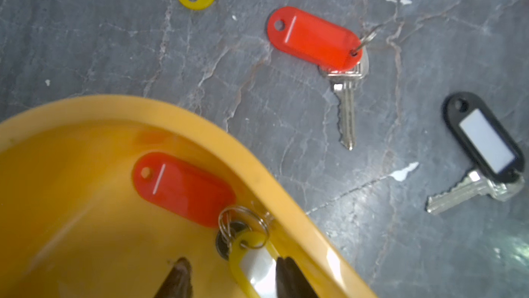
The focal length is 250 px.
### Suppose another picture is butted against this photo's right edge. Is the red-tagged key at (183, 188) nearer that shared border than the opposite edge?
No

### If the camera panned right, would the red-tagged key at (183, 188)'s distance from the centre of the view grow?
Yes

